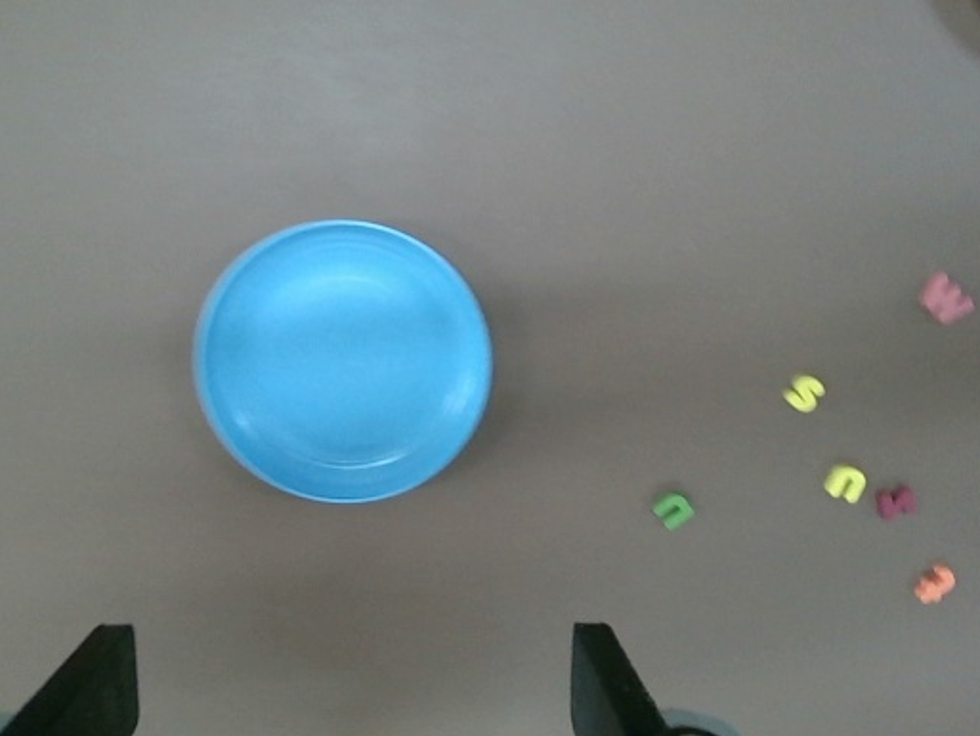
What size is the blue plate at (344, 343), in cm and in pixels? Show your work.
Physical size ≈ 19.9 cm
Edge pixels: (193, 361), (490, 361)
Apparent size = 490 - 193 = 297 px
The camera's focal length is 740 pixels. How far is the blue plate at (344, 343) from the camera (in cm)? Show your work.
Distance from the camera = focal length × physical size / apparent size = 740 × 19.9 / 297 = 49.6 cm
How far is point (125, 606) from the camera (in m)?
0.565
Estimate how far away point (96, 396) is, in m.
0.527
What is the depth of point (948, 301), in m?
0.520
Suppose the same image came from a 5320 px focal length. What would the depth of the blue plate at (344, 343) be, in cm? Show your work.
Distance from the camera = focal length × physical size / apparent size = 5320 × 19.9 / 297 = 356.5 cm
